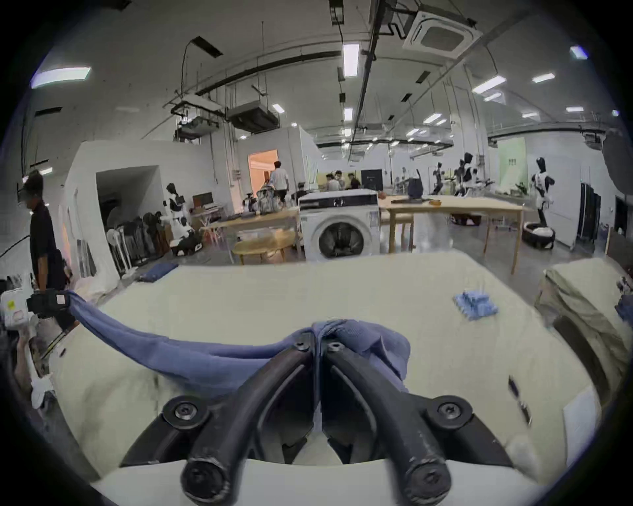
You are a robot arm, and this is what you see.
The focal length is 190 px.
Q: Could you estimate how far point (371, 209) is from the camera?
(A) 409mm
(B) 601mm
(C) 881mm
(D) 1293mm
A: D
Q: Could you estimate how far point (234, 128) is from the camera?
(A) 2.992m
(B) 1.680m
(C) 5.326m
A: C
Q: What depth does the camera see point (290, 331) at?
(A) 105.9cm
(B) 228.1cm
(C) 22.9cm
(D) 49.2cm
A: D
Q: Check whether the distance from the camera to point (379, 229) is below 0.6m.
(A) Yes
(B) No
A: B
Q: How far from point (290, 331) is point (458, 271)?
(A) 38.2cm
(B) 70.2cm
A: B
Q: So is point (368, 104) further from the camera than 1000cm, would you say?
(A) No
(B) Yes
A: A
